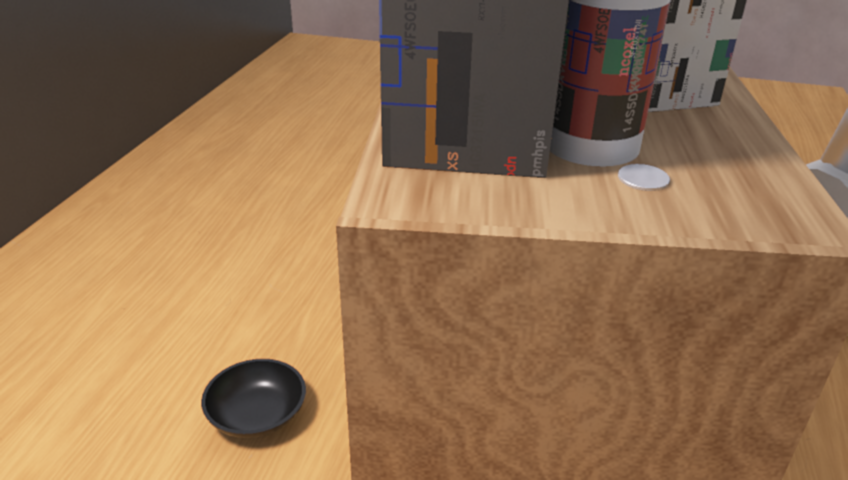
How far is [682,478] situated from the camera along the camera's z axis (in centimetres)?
40.2

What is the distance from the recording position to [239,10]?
117.5cm

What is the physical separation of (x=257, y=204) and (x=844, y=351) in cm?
62.3

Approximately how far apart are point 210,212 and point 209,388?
0.309 meters

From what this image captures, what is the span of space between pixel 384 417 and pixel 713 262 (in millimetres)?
190

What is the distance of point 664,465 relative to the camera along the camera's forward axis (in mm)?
397

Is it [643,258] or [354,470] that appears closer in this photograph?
[643,258]

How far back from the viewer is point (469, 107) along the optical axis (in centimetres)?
35.3

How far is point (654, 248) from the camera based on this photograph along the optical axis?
0.320 meters

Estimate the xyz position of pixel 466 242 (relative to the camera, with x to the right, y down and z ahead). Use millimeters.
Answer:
(19, 1, 327)

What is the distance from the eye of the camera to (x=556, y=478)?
41.1 cm

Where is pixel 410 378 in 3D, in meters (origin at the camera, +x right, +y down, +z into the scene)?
(-0.007, 0.073, 0.377)

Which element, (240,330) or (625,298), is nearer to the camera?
(625,298)

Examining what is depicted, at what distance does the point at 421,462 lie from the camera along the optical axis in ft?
1.356

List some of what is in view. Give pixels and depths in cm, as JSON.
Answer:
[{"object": "coin", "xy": [643, 177], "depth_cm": 36.9}]

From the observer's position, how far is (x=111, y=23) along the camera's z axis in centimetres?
87.4

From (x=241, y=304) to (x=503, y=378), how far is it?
15.02 inches

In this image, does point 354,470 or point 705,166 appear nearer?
point 705,166
